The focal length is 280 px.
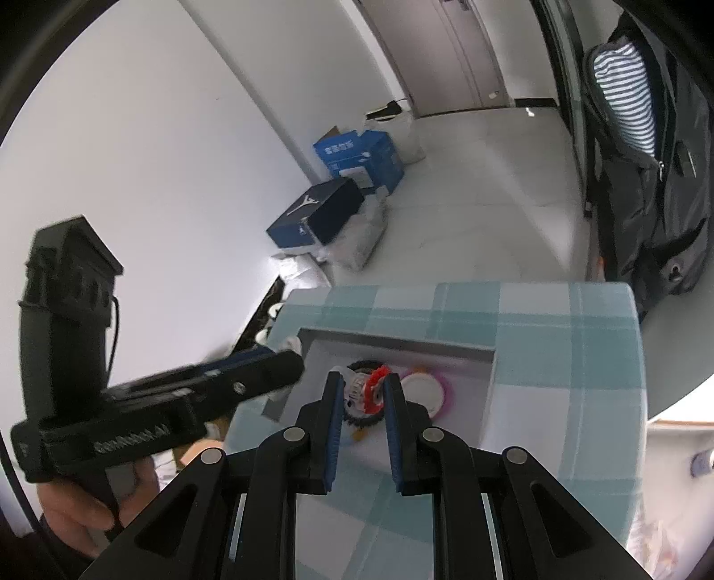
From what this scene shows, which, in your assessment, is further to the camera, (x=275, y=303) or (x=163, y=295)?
(x=275, y=303)

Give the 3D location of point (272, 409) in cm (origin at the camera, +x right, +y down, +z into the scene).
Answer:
(-8.4, 9.2, 23.2)

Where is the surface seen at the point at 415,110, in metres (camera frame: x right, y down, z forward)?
(0.436, -1.695, 1.875)

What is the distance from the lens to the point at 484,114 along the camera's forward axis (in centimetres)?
150.8

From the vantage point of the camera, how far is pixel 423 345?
0.656 feet

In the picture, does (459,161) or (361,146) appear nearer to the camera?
(361,146)

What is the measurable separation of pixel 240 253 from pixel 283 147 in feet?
1.731

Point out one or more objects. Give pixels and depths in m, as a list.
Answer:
- red frill (371, 385): 0.125 m
- box (392, 345): 0.221 m

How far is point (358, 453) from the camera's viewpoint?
22.6 centimetres

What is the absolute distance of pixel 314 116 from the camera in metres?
1.168

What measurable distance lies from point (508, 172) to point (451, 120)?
1003 millimetres

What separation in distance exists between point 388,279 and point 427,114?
186.2 centimetres

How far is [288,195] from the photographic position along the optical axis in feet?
3.694

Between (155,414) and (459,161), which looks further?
(459,161)

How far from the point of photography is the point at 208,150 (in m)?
0.779

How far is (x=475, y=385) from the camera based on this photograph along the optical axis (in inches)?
8.43

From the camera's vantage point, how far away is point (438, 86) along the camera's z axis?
160.1 cm

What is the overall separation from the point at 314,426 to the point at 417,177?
1.424m
